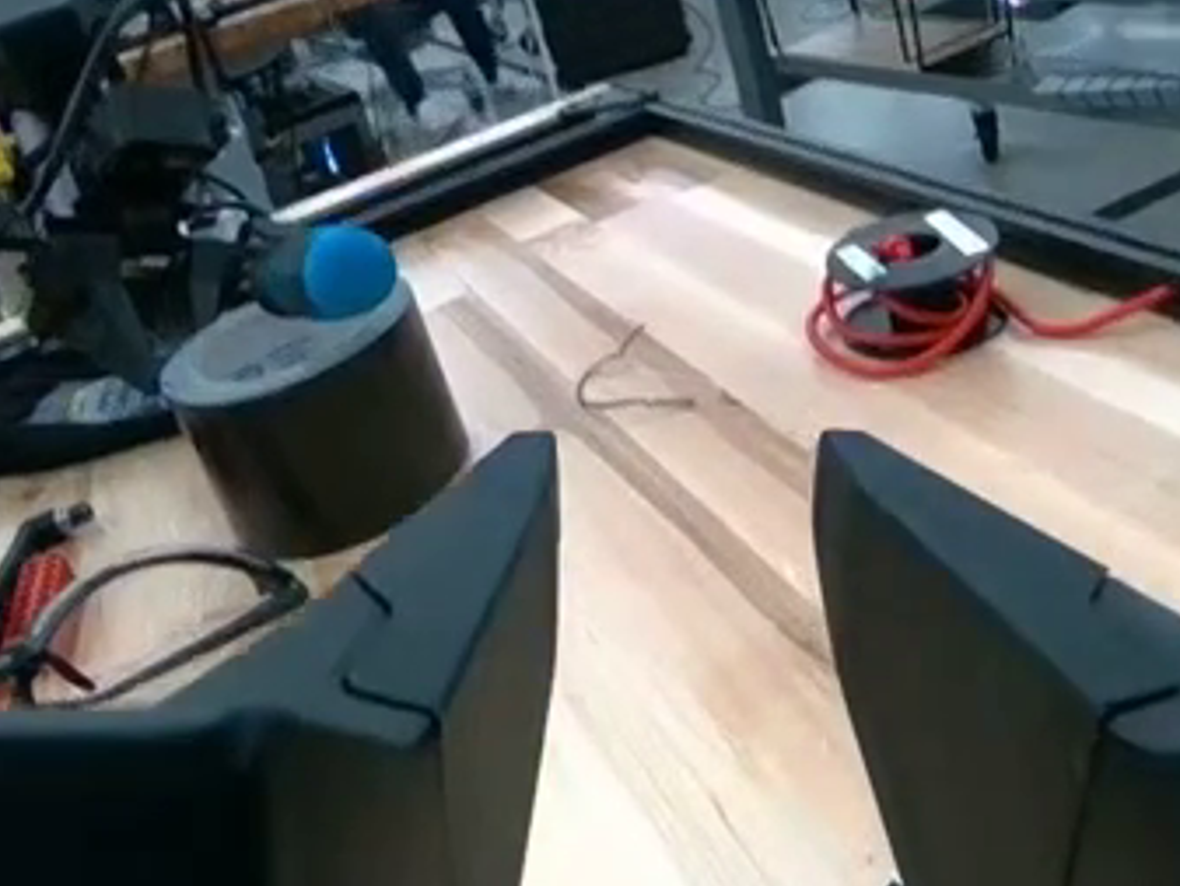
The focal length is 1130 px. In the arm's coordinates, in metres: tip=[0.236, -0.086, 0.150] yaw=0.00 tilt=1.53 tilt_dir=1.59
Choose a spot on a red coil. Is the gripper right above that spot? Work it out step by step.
Red coil: pixel (908, 278)
Spot straight below the gripper: below the image
Offset right in the image ≈ 0.081 m
Offset up in the image ≈ 0.307 m
Image right, in the arm's axes = (cos(yaw), sin(yaw)) = (cos(0.00), sin(0.00)) = (1.000, 0.000)
Image up, in the arm's axes = (-sin(yaw), cos(yaw)) = (0.000, 1.000)
Move = offset right × image right + offset up × image up = 0.081 × (1.000, 0.000) + 0.307 × (0.000, 1.000) = (0.081, 0.307) m
Goal = tip + move = (0.236, -0.086) + (0.081, 0.307) = (0.317, 0.221) m
Length of the move = √(0.081² + 0.307²) = 0.318 m
Lined up (within 0.02 m)? 0.318 ≥ 0.02, so no
